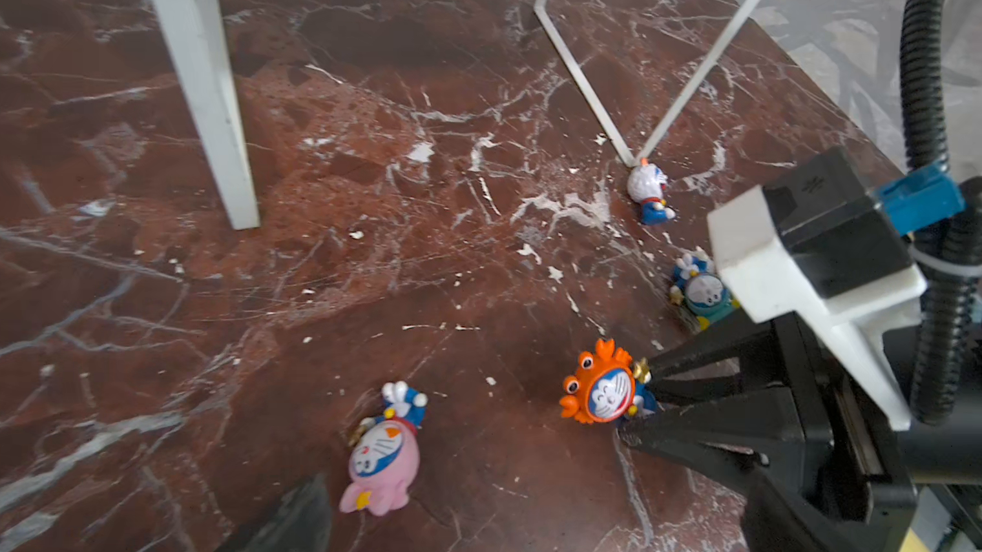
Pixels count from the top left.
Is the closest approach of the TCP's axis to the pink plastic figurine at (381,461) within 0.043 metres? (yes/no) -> No
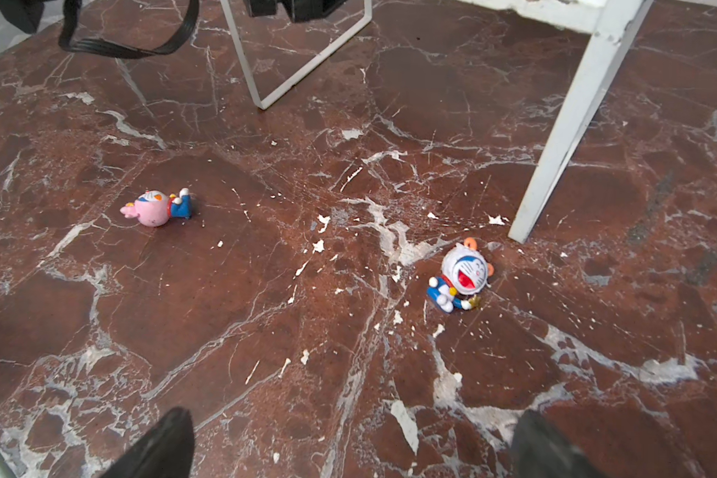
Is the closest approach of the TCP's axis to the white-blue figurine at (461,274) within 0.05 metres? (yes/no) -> No
